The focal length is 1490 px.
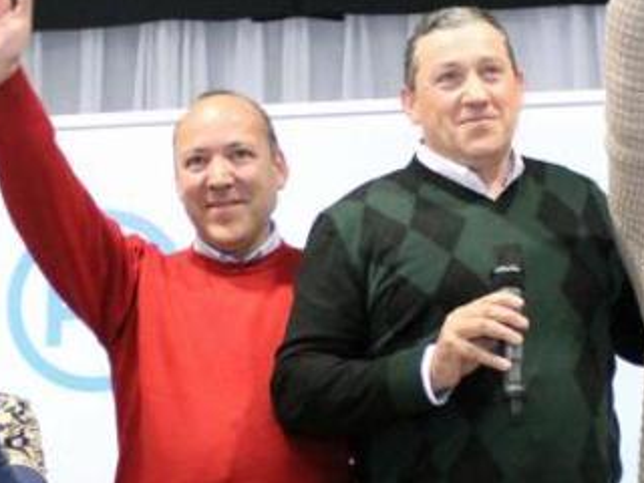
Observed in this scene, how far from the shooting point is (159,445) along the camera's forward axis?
2065mm

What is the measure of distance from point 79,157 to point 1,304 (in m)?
0.37

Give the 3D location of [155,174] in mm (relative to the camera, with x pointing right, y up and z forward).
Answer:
(-367, 149, 3316)

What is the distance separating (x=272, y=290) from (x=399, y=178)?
0.26 meters

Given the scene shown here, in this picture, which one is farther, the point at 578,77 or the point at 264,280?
the point at 578,77

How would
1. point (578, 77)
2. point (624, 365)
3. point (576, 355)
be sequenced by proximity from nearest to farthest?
1. point (576, 355)
2. point (624, 365)
3. point (578, 77)

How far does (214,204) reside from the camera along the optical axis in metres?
2.18

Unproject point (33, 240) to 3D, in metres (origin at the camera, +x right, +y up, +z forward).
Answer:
(-0.41, 0.00, 2.15)

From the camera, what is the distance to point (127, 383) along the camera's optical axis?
7.07 ft

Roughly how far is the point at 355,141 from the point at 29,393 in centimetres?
89

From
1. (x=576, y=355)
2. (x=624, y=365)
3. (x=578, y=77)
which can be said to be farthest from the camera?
(x=578, y=77)

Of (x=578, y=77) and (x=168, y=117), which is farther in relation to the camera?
(x=578, y=77)

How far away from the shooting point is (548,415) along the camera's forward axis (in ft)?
6.03

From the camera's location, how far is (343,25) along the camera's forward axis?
4.38m

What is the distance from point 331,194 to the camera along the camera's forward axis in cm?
325

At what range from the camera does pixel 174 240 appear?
327 cm

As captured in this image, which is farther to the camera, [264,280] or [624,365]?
[624,365]

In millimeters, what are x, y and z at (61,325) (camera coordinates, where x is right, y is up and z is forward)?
(-563, -181, 3233)

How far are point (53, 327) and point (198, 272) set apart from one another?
3.64 ft

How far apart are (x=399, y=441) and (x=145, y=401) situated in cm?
41

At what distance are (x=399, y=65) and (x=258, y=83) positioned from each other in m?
0.41

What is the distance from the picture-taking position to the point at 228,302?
2.15 meters

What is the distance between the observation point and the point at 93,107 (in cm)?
443
